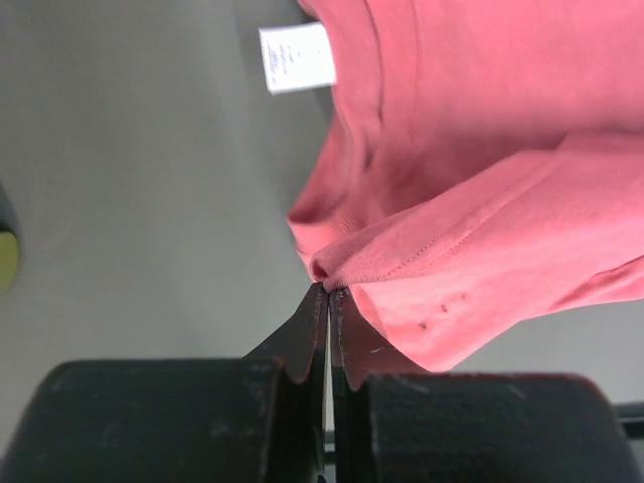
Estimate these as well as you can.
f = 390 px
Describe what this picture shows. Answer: A dark two-fingered gripper holds the edge of a pinkish-red piece of fabric with a white tag over a plain grey surface.
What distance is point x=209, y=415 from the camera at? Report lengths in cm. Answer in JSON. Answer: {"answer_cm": 3}
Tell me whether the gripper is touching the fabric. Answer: Yes, it is.
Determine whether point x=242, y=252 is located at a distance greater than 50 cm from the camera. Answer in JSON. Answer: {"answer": false}
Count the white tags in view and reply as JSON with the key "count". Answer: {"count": 1}
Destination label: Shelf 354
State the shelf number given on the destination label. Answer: The destination label gives shelf number 354.
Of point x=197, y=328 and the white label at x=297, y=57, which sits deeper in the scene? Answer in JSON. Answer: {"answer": "point x=197, y=328"}
